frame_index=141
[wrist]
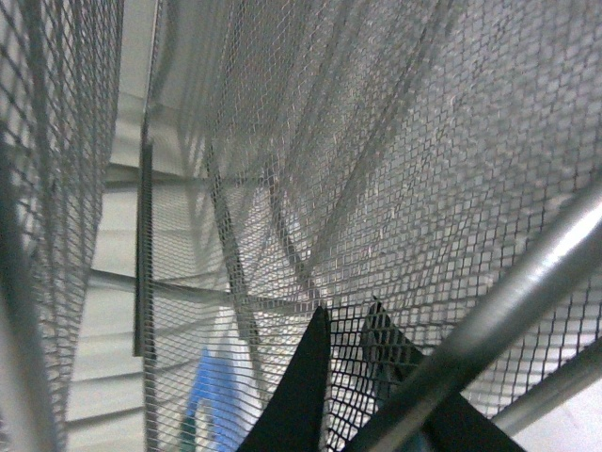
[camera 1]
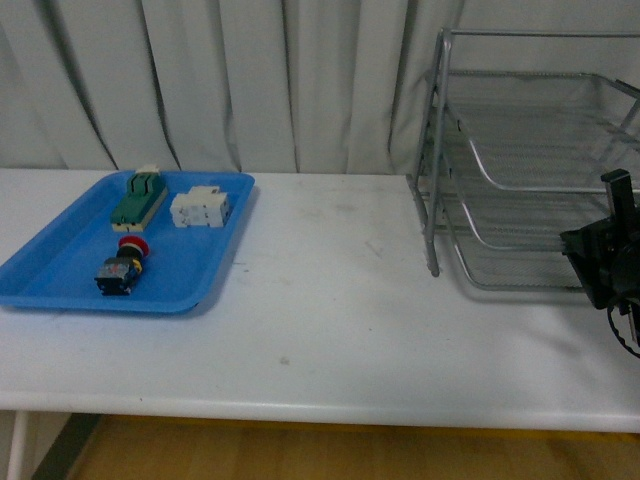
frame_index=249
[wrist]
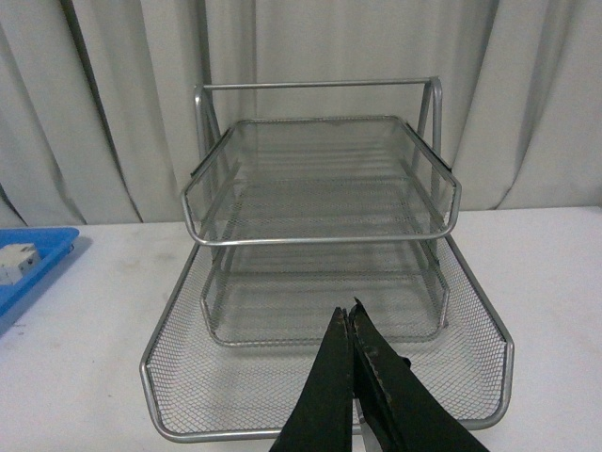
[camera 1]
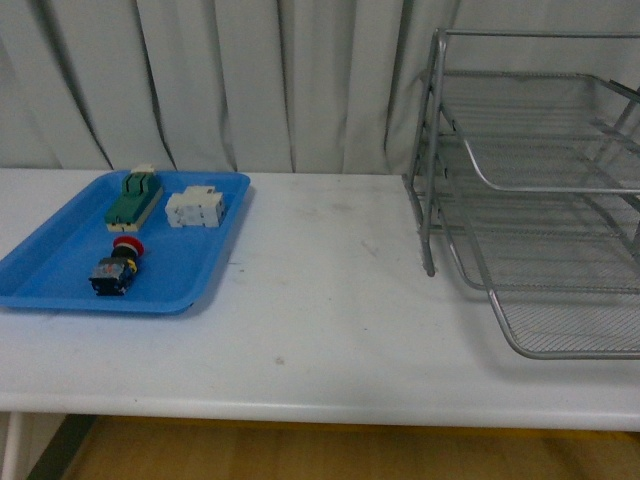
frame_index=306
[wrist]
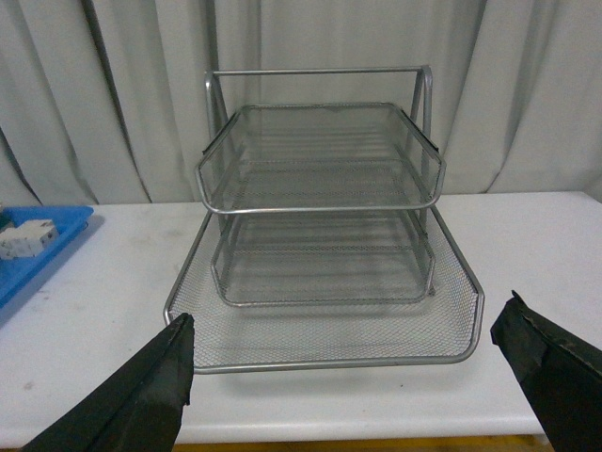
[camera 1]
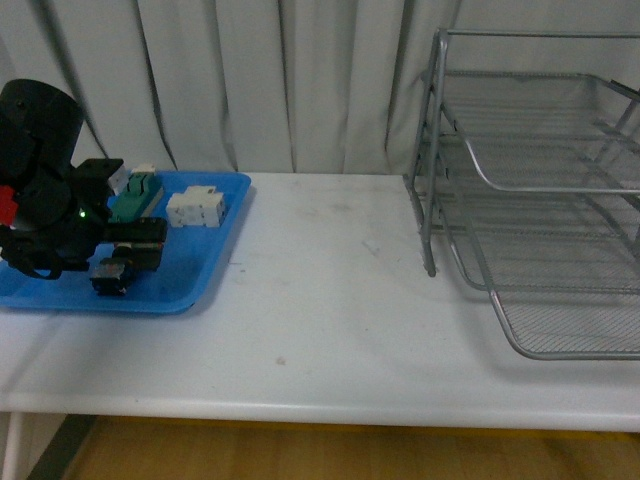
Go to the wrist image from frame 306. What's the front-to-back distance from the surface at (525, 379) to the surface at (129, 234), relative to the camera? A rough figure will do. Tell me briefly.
The surface at (129, 234) is 56 cm farther back.

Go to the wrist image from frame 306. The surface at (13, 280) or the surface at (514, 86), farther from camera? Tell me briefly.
The surface at (514, 86) is farther.

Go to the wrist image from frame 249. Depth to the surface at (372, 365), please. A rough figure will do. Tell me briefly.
7 cm or so.

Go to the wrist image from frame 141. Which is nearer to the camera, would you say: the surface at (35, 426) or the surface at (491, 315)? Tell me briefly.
The closer one is the surface at (491, 315).

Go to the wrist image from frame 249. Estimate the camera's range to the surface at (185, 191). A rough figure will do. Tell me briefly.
36 cm or so.

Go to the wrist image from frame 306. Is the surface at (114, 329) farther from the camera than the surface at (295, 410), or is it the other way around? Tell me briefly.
The farther one is the surface at (114, 329).

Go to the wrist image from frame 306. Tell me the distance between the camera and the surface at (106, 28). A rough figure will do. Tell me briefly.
I'd say 56 cm.

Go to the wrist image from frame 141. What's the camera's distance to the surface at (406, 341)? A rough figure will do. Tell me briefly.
Maybe 8 cm.

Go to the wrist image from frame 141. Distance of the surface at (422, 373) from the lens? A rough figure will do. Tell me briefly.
Depth: 7 cm.

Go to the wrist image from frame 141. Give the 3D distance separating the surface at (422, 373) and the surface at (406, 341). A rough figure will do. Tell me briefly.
My estimate is 1 cm.

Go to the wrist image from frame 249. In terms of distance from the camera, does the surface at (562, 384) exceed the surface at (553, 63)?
Nope

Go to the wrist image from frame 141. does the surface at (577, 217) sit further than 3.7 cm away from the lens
Yep

